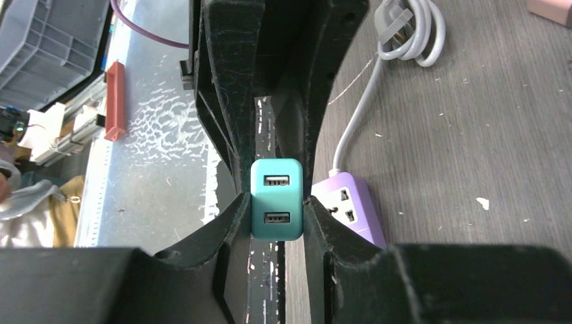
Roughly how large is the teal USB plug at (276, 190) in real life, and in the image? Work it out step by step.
Real size ≈ 3.8 cm
Edges: (276, 158), (276, 239)
Size in pixels = 239 - 158 = 81 px
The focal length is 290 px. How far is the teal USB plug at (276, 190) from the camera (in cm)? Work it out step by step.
Distance = focal length × real size / size in pixels = 290 × 3.8 / 81 = 13.6 cm
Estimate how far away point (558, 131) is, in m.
0.207
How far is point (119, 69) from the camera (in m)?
0.699
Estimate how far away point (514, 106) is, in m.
0.226
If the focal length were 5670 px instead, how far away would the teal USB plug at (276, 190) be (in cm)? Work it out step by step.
Distance = focal length × real size / size in pixels = 5670 × 3.8 / 81 = 266.0 cm
